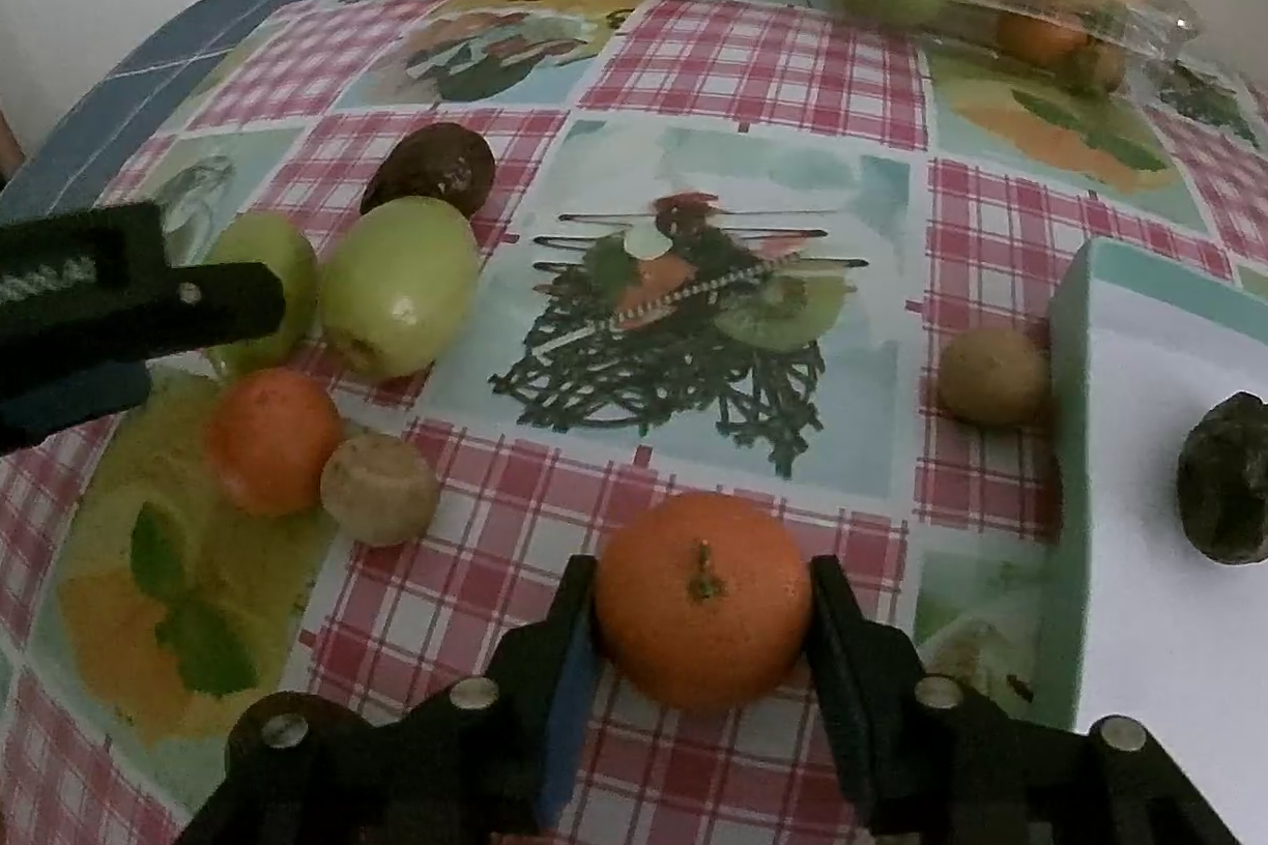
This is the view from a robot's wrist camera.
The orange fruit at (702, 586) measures 0.036 meters across.
